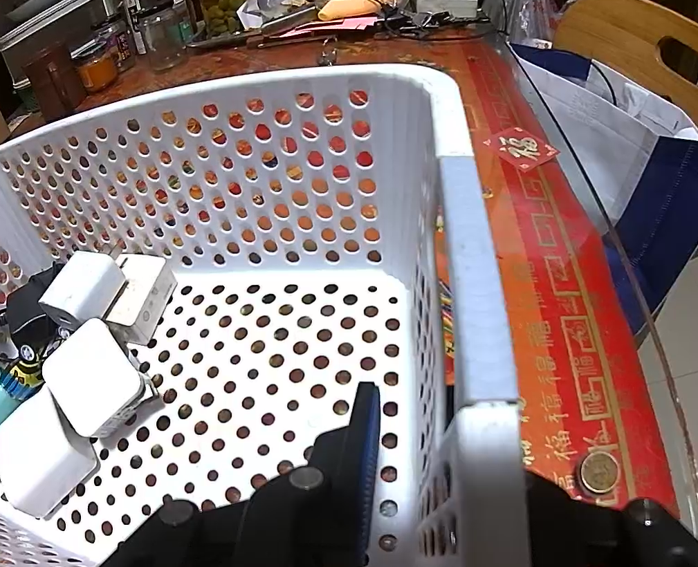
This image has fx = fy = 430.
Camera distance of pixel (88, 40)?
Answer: 21.1 in
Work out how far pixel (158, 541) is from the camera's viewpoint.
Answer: 2.5 in
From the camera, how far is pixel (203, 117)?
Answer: 7.4 in
